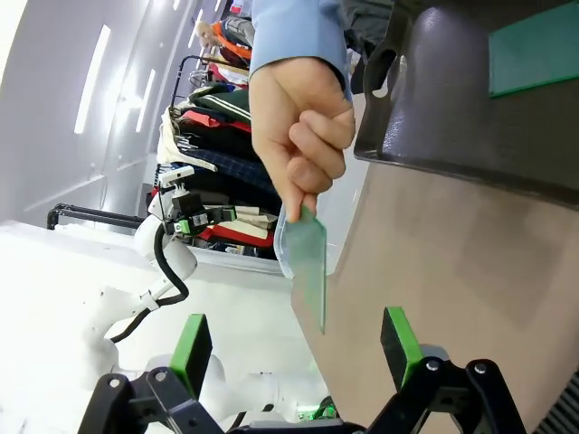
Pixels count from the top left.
point x=517, y=385 camera range: 22.7 cm
farther item, point x=46, y=258 vs point x=529, y=146: Point x=46, y=258
z offset point x=104, y=18 from point x=162, y=192: 160.0 cm
point x=226, y=220 distance from viewpoint: 63.6 cm
estimated depth of point x=100, y=414: 7.3 cm
